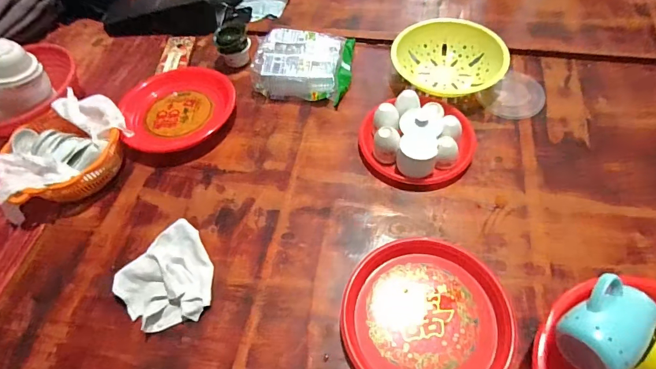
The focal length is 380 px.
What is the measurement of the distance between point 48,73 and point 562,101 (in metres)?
1.130

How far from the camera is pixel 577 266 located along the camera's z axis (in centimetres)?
61.9

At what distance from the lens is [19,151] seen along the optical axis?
768 millimetres

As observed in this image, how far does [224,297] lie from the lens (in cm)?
64.1

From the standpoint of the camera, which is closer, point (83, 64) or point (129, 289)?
point (129, 289)

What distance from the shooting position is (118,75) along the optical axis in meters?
0.983

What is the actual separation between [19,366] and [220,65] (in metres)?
0.715

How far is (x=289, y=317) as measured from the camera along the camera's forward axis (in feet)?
2.040

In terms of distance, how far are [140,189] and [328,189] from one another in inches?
15.02

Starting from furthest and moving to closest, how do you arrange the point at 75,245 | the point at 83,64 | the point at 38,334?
the point at 83,64
the point at 75,245
the point at 38,334

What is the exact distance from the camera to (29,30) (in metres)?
1.071

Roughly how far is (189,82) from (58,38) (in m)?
0.526

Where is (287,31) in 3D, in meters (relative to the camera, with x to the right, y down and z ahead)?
(-0.095, -0.362, 0.911)

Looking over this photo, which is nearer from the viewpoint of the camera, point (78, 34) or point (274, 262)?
point (274, 262)

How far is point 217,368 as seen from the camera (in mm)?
590

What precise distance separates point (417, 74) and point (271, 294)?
597mm

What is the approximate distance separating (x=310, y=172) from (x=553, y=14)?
725 mm

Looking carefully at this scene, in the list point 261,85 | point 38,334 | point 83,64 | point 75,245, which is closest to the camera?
point 38,334

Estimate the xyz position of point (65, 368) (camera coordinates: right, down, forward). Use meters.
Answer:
(-0.413, 0.290, 0.611)

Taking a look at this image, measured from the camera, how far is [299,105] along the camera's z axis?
34.54 inches

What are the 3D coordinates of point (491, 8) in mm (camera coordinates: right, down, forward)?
(425, -458, 993)

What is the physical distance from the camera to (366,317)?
1.995 feet

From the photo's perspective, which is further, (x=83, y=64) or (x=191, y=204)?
(x=83, y=64)
